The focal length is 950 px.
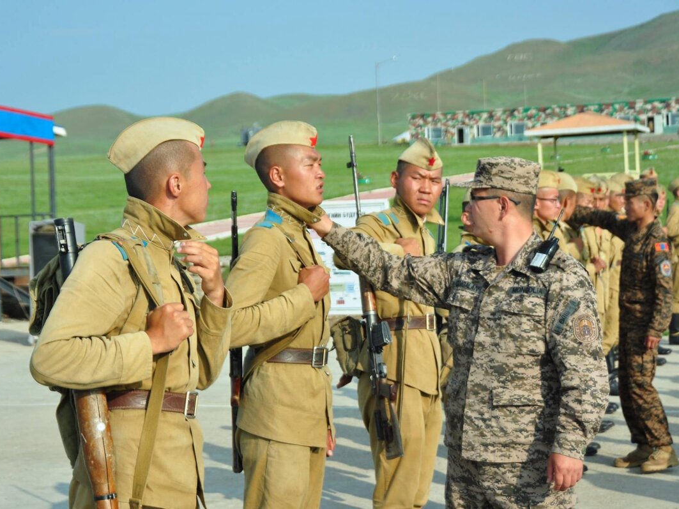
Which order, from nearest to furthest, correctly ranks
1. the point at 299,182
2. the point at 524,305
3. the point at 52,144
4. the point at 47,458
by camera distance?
1. the point at 524,305
2. the point at 299,182
3. the point at 47,458
4. the point at 52,144

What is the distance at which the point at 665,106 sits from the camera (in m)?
80.3

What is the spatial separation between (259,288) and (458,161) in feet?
137

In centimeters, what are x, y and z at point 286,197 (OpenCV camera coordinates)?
(-28, -31, 507)

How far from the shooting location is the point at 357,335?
5.89 m

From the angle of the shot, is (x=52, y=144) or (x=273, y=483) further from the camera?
(x=52, y=144)

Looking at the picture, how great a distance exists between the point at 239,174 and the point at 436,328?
4227cm

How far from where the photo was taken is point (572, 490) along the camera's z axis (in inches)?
163

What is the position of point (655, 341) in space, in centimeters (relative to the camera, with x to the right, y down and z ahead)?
(256, 70, 772)

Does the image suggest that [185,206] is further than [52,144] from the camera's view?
No

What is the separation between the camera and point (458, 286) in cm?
430

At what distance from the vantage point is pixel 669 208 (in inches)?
755

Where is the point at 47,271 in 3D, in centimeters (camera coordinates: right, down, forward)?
(-106, 6, 342)

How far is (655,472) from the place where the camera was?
762 cm

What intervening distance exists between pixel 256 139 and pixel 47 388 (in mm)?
7607

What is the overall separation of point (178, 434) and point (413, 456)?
106 inches

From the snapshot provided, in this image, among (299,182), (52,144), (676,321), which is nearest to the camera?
(299,182)

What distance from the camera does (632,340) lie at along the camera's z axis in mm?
7944

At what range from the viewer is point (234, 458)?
5.02m

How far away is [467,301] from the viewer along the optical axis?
4218 mm

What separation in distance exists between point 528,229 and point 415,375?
186cm

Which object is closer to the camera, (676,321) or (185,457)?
(185,457)

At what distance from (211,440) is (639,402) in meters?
3.79
